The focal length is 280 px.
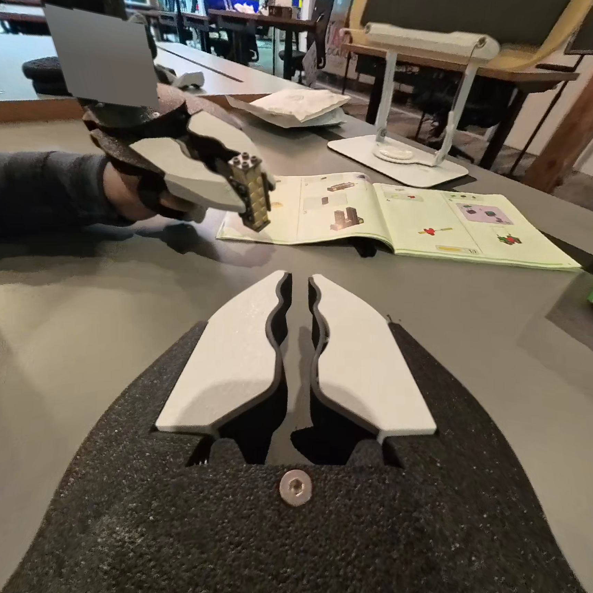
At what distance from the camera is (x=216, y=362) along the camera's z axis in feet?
0.261

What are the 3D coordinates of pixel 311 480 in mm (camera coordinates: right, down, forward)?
(3, 34, 51)

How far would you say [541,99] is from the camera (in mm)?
2825

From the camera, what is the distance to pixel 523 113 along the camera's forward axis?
2963 millimetres

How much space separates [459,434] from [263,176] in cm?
18.3

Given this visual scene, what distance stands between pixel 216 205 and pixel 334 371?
154mm

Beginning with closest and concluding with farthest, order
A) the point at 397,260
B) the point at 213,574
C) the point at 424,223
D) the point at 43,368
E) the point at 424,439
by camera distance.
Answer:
the point at 213,574 → the point at 424,439 → the point at 43,368 → the point at 397,260 → the point at 424,223

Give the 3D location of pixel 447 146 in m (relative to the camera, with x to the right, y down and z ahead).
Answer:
(0.250, -0.249, 0.457)

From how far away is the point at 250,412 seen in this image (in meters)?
0.066

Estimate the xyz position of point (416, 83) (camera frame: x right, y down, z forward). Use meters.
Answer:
(0.698, -1.240, 1.611)

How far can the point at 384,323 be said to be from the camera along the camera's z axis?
0.094 m

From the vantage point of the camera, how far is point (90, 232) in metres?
0.283

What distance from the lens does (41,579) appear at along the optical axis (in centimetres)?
4.3

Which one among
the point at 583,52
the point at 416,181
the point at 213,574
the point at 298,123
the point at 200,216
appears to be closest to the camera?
the point at 213,574

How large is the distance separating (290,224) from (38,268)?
23.6 centimetres

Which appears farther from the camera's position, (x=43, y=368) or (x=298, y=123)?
(x=298, y=123)

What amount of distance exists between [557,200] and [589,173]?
11.279 feet

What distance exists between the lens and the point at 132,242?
27.6 centimetres

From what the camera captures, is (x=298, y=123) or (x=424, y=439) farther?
(x=298, y=123)

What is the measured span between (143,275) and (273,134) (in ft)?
1.482

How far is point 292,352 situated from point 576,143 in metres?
2.557

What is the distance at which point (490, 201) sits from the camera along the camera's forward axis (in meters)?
0.404

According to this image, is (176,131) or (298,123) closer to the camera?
(176,131)
